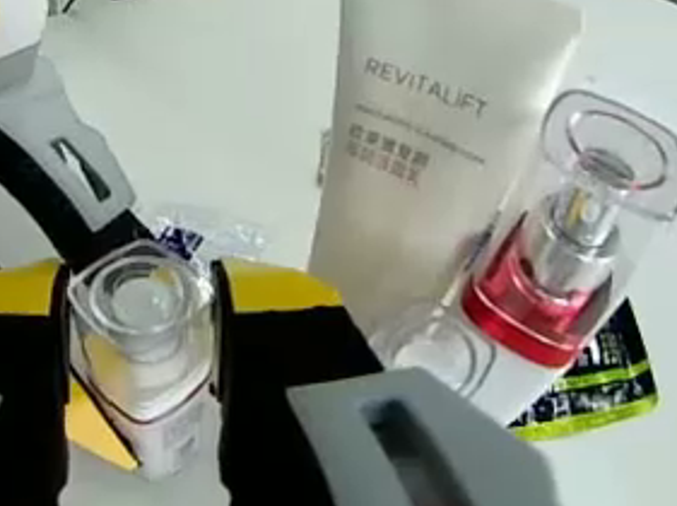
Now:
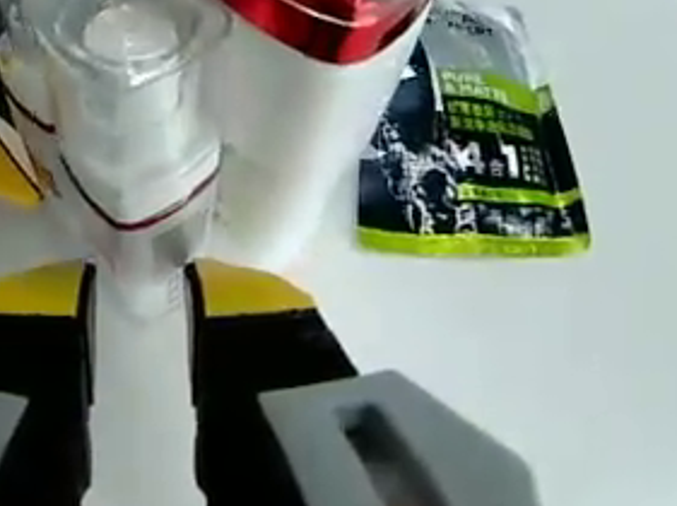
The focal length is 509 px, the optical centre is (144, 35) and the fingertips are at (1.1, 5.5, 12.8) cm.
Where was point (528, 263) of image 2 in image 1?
[610, 428]
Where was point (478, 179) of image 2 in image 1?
[569, 373]
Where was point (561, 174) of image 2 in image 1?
[632, 350]
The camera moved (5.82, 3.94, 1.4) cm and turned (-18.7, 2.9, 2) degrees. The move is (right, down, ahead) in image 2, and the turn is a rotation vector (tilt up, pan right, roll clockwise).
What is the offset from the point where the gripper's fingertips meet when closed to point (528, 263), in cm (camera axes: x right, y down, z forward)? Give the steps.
In image 1: (610, 428)
Lens distortion: too large to triangulate
Depth ~ 14.3 cm
Right of the camera ~ 15.2 cm
Down from the camera ~ 9.0 cm
From the fingertips = (right, down, depth) - fingertips = (15.2, 9.0, 14.3) - (1.1, 5.5, 12.8) = (14.1, 3.5, 1.5) cm
Between the fingers? no
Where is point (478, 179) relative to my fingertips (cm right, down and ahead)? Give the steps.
In image 1: (569, 373)
Lens distortion: too large to triangulate
Depth ~ 17.3 cm
Right of the camera ~ 13.9 cm
Down from the camera ~ 6.0 cm
From the fingertips = (right, down, depth) - fingertips = (13.9, 6.0, 17.3) - (1.1, 5.5, 12.8) = (12.8, 0.5, 4.5) cm
Between the fingers? no
